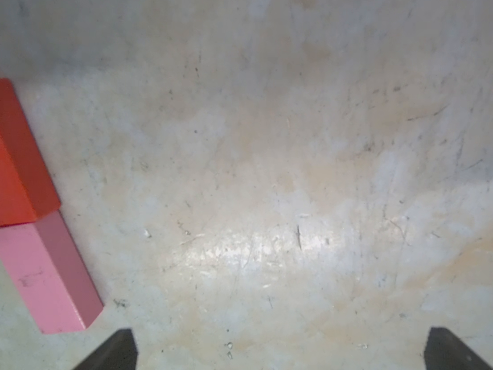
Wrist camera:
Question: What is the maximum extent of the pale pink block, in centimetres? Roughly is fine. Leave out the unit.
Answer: 6

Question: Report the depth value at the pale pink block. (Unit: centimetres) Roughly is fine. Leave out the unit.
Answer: 14

